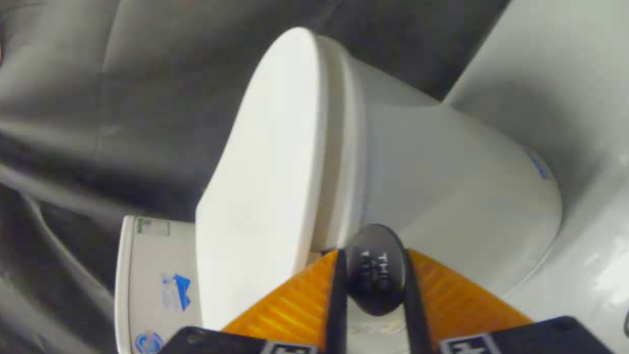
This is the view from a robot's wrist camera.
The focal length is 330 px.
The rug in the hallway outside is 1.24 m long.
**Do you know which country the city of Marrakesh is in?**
Morocco

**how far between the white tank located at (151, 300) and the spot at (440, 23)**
Taking depth into account, the white tank located at (151, 300) and the spot at (440, 23) are 65.8 cm apart.

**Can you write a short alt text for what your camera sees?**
A tilted view of a white toilet with its lid down, in front of dark sheeting, with a gripper in the foreground.

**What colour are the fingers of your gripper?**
Orange and black

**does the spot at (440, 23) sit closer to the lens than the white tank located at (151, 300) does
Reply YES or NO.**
NO

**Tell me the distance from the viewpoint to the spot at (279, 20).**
The spot at (279, 20) is at a depth of 44.7 cm.

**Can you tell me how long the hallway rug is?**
The hallway rug is 1.24 m long.

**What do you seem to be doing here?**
I seem to be reaching towards a closed toilet, perhaps to lift its lid.

